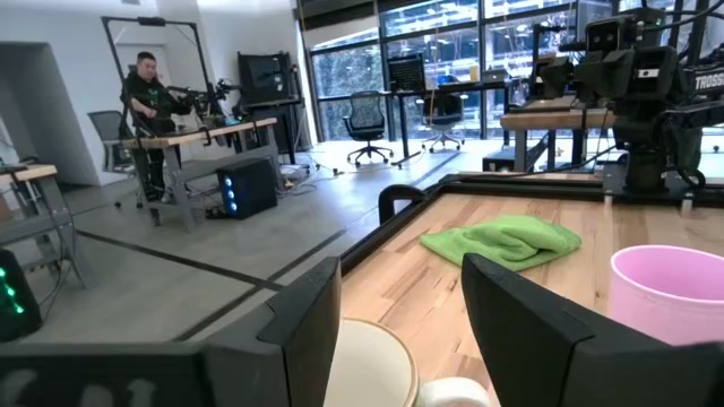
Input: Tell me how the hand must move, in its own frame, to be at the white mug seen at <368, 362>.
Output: 0.4 inches to the left, 3.4 inches down, 2.2 inches forward
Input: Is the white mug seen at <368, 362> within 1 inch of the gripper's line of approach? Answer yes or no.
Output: no
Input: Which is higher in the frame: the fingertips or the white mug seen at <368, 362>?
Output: the fingertips
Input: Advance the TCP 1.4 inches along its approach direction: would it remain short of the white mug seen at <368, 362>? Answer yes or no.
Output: yes
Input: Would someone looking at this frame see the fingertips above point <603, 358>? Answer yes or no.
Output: yes
